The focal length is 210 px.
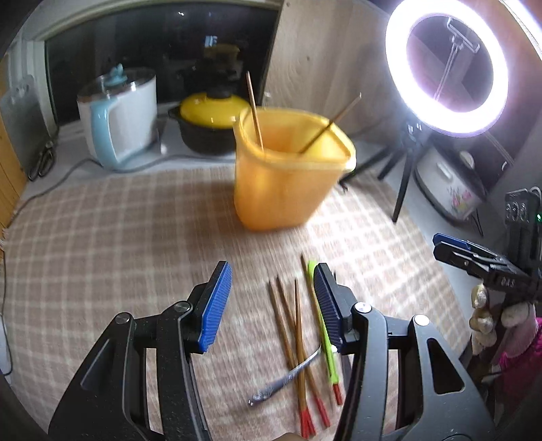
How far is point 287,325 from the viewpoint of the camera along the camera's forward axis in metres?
0.23

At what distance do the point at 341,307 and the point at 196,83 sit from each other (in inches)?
22.40

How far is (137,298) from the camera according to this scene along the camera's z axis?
198mm

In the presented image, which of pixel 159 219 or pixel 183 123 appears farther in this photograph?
pixel 183 123

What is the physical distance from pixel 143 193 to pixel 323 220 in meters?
0.30

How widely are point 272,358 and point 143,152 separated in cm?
41.4

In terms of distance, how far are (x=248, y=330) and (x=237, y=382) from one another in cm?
6.5

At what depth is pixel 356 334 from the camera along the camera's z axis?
0.212 feet

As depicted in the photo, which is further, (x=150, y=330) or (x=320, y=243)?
(x=320, y=243)

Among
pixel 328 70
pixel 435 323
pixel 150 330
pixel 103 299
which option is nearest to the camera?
pixel 150 330

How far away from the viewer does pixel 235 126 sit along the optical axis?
216mm

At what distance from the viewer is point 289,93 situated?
43.0 cm

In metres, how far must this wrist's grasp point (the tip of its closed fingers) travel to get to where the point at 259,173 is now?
0.11

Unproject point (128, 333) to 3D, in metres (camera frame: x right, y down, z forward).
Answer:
(-0.052, 0.043, 0.054)

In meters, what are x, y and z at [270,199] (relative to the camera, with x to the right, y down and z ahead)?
(-0.001, -0.018, 0.241)

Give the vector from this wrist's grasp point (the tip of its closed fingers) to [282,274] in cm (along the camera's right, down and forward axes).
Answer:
(1.4, 4.4, 13.8)

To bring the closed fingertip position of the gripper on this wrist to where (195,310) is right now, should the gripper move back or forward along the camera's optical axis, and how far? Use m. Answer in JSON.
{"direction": "back", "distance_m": 0.056}

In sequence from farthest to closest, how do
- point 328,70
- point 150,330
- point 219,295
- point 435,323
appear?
1. point 328,70
2. point 435,323
3. point 219,295
4. point 150,330

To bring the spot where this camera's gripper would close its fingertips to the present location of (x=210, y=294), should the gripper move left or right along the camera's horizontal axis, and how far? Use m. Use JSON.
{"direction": "left", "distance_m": 0.027}

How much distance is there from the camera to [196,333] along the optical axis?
0.07m

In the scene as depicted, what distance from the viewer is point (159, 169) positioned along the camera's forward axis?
1.088 ft

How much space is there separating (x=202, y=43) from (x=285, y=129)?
347 mm

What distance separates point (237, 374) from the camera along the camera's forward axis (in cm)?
17.7

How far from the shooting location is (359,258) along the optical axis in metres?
0.31

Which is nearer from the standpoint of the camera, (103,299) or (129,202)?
(103,299)

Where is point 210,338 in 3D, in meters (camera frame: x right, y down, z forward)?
(-0.024, 0.049, 0.070)

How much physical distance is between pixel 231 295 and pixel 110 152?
0.29m
